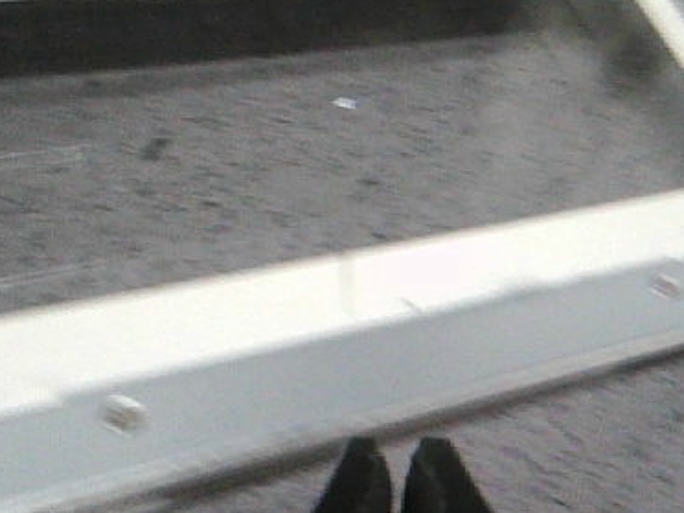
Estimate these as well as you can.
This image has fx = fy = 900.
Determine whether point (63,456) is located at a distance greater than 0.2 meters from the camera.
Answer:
No.
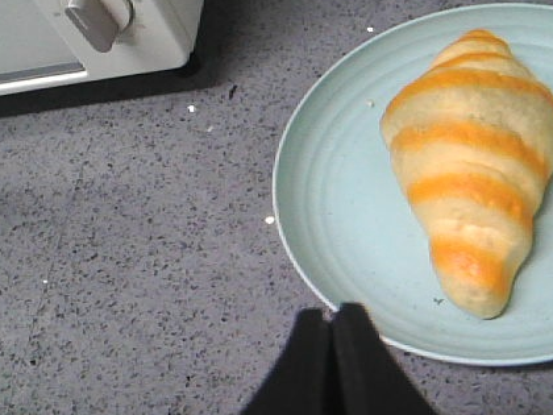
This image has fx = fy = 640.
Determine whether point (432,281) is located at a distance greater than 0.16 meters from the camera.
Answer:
Yes.
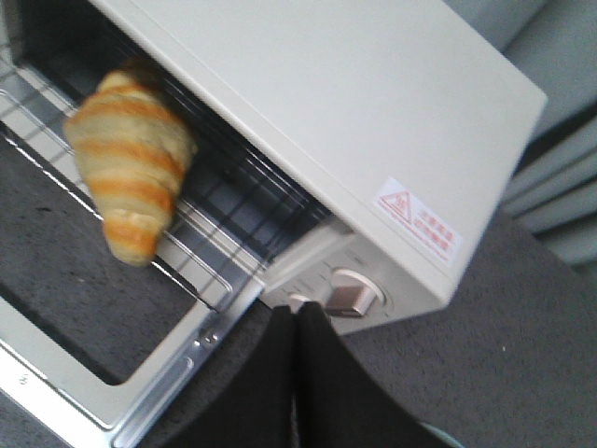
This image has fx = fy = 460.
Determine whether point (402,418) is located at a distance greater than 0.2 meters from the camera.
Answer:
No.
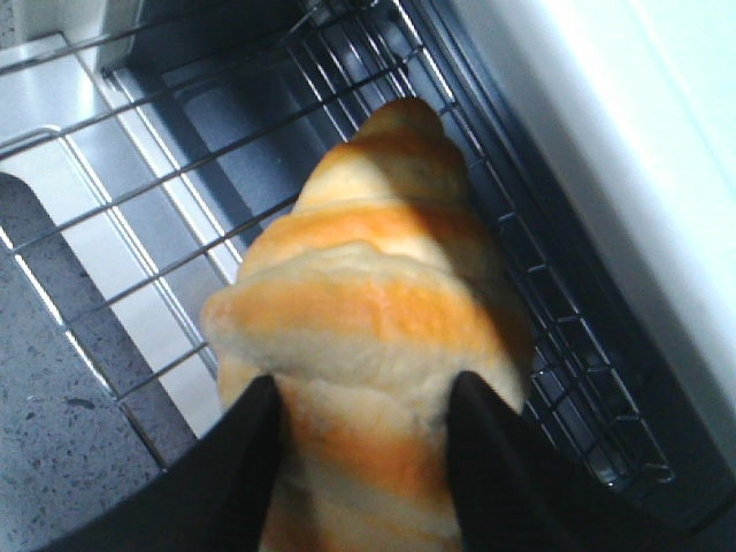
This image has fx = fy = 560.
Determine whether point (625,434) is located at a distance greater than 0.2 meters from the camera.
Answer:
Yes.
